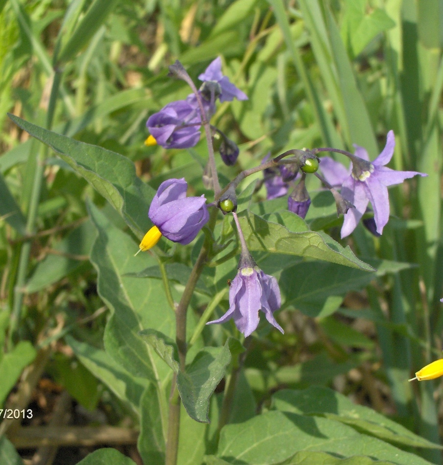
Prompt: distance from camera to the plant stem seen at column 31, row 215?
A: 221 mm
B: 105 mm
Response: A

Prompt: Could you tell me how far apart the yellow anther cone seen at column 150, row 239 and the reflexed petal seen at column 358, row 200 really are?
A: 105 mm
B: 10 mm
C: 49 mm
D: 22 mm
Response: C

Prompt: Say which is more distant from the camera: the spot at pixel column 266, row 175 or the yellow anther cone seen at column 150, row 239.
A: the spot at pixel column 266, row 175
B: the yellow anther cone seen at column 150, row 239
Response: A

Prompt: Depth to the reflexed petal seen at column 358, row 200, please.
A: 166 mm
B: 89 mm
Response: A

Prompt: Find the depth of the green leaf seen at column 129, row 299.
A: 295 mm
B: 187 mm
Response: B

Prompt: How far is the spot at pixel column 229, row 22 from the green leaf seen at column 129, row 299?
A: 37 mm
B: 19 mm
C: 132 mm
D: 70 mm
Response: C

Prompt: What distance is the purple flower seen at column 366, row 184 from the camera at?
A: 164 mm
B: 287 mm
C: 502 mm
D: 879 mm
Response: A

